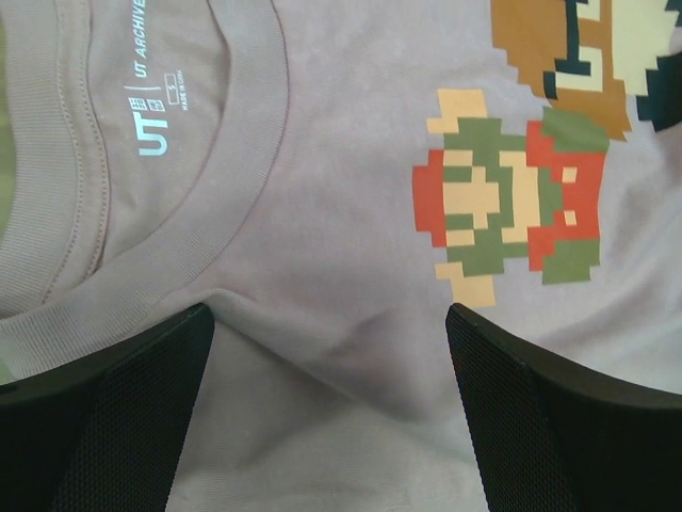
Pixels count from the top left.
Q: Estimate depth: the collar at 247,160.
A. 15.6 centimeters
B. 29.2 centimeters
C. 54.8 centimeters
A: A.
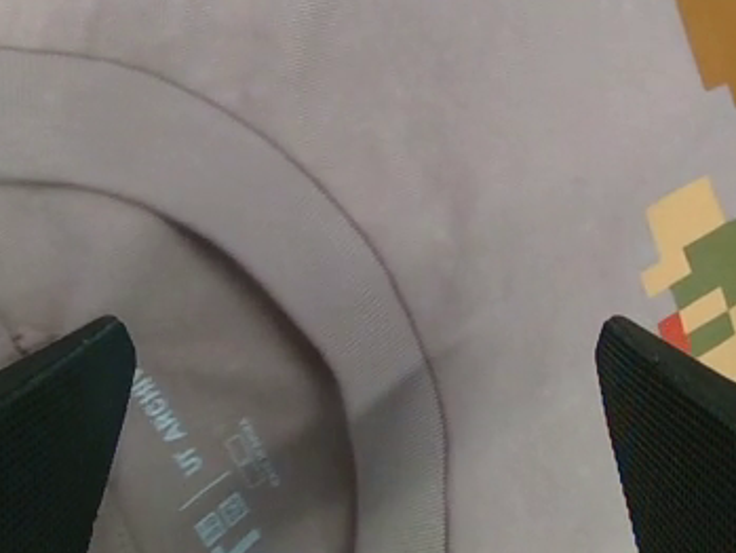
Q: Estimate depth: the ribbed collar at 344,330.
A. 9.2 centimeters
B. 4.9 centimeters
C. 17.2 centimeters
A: C.
